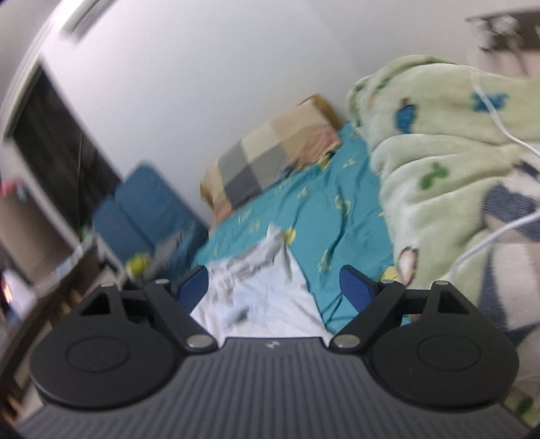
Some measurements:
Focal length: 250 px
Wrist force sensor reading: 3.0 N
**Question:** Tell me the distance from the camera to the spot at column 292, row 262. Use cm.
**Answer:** 55.4 centimetres.

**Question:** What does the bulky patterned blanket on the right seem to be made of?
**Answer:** Soft fabric

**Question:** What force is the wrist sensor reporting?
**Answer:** The wrist sensor is reporting a force of 3.0 N.

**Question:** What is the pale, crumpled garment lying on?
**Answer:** It is lying on a teal sheet.

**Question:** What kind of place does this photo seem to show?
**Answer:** A bed in a bedroom

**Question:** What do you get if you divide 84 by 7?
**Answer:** Dividing 84 by 7 gives 12.

